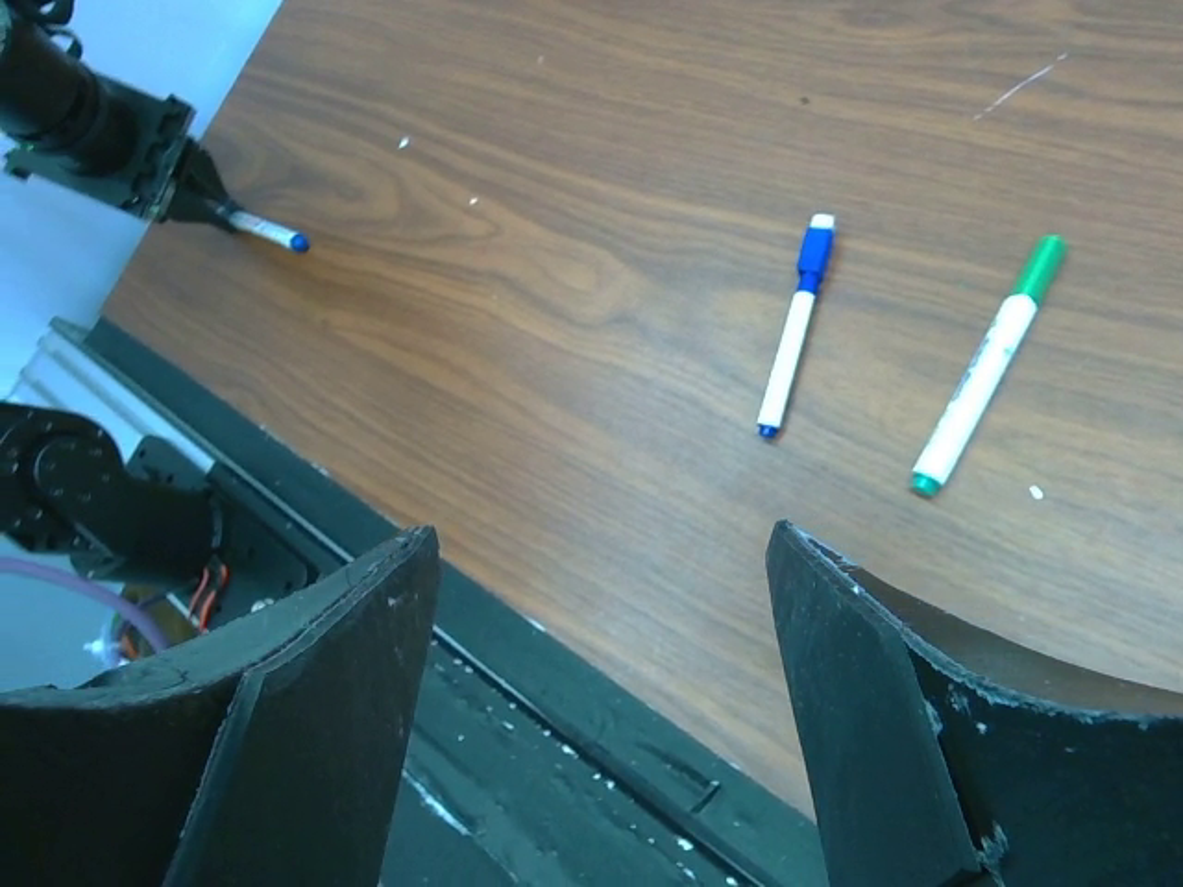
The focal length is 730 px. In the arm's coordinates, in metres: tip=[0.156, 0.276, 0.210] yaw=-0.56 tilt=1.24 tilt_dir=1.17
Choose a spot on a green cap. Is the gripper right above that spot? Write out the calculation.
Green cap: at (1045, 259)
Where the gripper would land: (783, 630)
Offset right in the image ≈ 0.124 m
Offset up in the image ≈ 0.145 m
Image right, in the arm's axes = (cos(yaw), sin(yaw)) = (cos(-0.56), sin(-0.56)) = (0.847, -0.531)
Image up, in the arm's axes = (-sin(yaw), cos(yaw)) = (0.531, 0.847)
Move = offset right · image right + offset up · image up = 0.124 · (0.847, -0.531) + 0.145 · (0.531, 0.847) = (0.182, 0.057) m
Goal = tip + move = (0.156, 0.276) + (0.182, 0.057) = (0.338, 0.333) m
Length of the move = √(0.182² + 0.057²) = 0.191 m
Lined up (within 0.02 m)? 0.191 ≥ 0.02, so no
